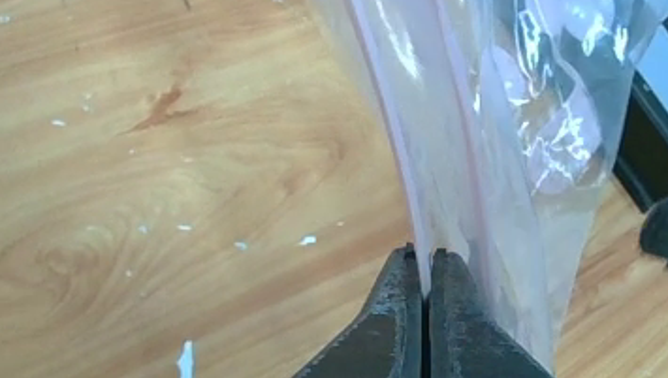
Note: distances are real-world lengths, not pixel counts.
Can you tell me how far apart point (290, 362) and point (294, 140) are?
0.085 metres

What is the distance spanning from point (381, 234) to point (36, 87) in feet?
0.445

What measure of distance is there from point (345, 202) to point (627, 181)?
15.2 cm

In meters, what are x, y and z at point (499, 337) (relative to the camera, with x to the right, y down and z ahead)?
(0.021, 0.019, 0.100)

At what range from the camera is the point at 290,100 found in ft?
1.074

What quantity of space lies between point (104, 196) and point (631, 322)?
239 mm

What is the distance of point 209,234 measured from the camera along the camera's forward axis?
297mm

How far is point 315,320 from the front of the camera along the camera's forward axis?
0.997ft

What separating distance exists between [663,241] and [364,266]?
0.191 m

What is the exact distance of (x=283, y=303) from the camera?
0.987ft

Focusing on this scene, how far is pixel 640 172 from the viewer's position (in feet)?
1.249

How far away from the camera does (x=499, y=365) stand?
9.1 cm

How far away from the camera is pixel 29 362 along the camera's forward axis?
0.262 metres

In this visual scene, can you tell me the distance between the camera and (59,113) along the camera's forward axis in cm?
28.8

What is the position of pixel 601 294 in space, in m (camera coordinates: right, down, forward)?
(0.124, 0.049, 0.365)

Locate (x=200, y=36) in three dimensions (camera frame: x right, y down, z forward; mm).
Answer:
(-50, -58, 319)

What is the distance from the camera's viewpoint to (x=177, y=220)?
29.4 cm
